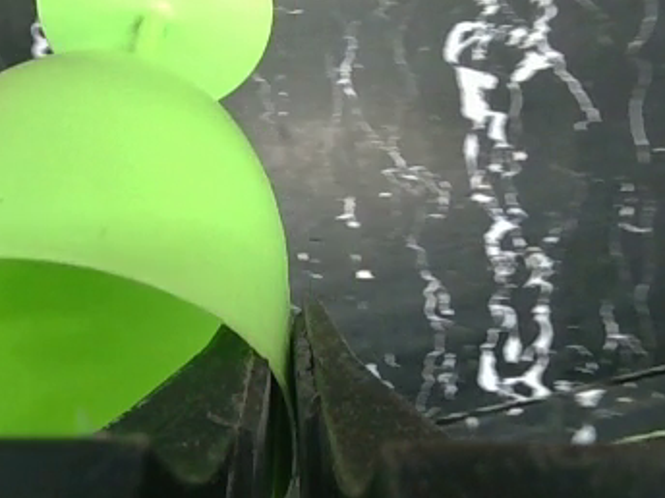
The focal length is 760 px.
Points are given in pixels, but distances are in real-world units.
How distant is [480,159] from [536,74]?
1.92 inches

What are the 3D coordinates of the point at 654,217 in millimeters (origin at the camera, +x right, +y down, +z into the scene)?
(172, -17, 414)

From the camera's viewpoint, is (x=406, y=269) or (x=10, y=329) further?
(x=406, y=269)

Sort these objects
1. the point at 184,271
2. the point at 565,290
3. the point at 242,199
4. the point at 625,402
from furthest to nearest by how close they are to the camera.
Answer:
the point at 625,402
the point at 565,290
the point at 242,199
the point at 184,271

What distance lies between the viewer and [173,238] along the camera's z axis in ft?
0.330

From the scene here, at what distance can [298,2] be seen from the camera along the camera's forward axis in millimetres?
332

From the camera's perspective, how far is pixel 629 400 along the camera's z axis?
45.7 cm

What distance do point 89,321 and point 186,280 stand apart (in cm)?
7.2

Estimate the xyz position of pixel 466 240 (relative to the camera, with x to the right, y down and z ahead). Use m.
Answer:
(0.068, -0.005, 0.393)

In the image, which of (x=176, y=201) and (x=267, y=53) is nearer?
(x=176, y=201)

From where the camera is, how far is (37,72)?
0.127 meters

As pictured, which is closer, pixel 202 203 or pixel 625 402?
pixel 202 203

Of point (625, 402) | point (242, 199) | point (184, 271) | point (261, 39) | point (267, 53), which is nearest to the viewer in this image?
point (184, 271)

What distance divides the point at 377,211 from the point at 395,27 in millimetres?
88

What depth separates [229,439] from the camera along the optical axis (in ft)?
0.252

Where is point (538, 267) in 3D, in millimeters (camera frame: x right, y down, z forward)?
(109, 9, 408)

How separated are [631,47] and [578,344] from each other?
0.163m

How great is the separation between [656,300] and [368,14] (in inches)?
9.16

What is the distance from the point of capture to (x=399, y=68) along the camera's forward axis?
1.157 ft

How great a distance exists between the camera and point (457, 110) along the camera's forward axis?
367 millimetres

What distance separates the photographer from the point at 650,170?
403 millimetres

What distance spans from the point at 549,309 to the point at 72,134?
1.150 ft

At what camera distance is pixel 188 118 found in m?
0.126
